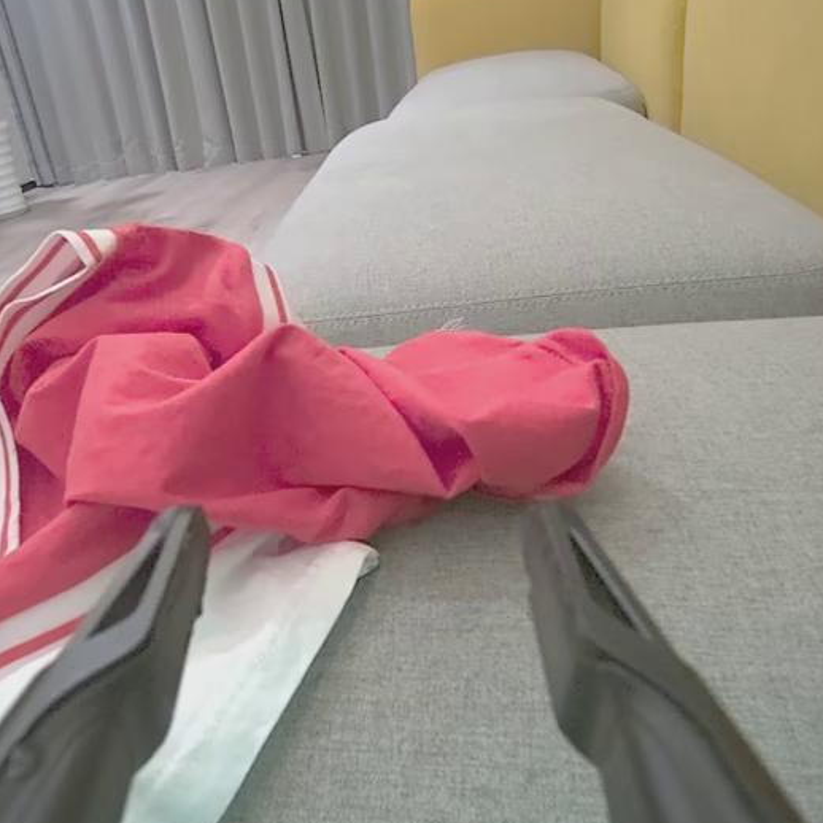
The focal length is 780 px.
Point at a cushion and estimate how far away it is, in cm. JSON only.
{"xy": [520, 216], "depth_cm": 70.4}
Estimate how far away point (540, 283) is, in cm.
62.3
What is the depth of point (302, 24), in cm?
344.2
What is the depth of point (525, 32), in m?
2.565
